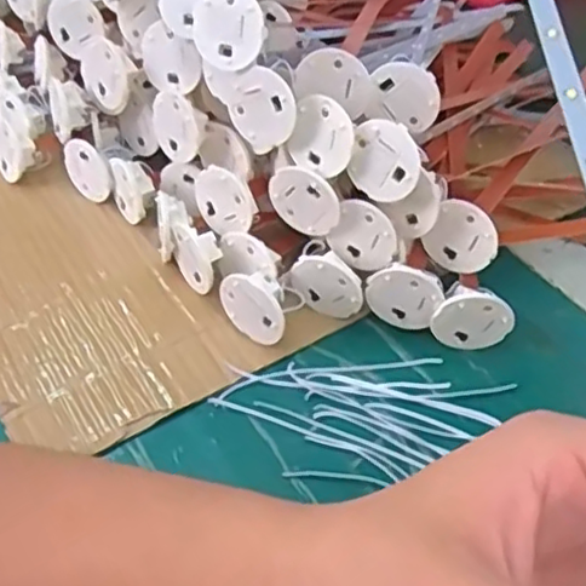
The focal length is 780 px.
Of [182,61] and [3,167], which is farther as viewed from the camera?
[3,167]

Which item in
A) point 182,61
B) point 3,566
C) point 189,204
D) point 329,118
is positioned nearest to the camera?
point 3,566

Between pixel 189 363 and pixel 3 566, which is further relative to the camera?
pixel 189 363

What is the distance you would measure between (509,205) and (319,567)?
304mm

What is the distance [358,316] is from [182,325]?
0.295 ft

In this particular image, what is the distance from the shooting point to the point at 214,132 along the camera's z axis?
412mm

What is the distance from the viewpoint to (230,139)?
1.331 ft

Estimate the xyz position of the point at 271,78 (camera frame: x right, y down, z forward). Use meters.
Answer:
(-0.010, -0.098, 0.351)

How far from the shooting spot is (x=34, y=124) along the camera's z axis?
0.490 m

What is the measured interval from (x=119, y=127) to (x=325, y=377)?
0.215m

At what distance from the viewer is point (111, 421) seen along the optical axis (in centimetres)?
35.9

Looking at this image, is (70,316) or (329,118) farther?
(70,316)

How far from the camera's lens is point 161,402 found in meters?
0.364

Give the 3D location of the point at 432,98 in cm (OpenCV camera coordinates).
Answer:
(6.8, -9.5, 37.2)

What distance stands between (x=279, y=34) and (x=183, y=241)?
0.120m

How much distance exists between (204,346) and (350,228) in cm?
9.4

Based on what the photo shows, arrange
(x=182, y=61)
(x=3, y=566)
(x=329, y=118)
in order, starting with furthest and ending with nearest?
(x=182, y=61) > (x=329, y=118) > (x=3, y=566)

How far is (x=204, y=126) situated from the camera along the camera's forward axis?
0.410 metres

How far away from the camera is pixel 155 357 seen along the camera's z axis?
1.263 ft

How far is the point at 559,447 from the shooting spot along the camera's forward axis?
7.55 inches

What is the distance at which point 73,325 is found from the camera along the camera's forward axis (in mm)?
398

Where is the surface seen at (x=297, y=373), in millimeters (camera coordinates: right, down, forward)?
(2, 38, 375)

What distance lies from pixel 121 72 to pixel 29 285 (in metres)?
0.124
